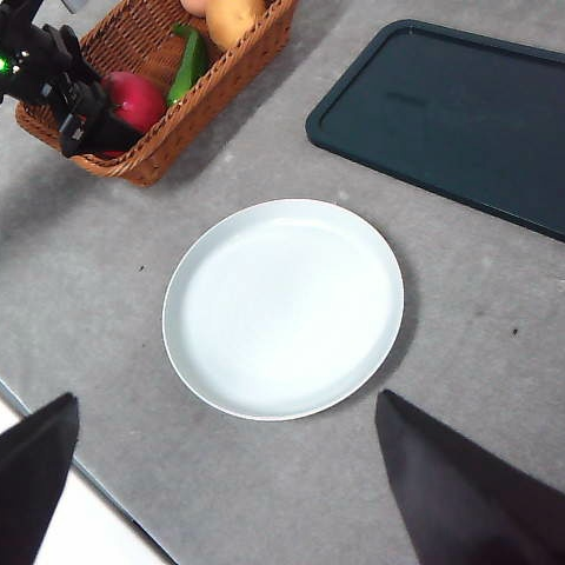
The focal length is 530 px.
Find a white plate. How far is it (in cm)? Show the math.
Position in the image: (283, 306)
Opposite edges: (163, 310), (403, 310)
Apparent size = 403 - 163 = 240 px
Actual size ≈ 18.3 cm
Depth = focal length · actual size / apparent size = 530 · 18.3 / 240 = 40.4 cm
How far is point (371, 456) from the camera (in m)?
0.343
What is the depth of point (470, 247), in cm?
38.9
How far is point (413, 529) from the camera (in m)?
0.103
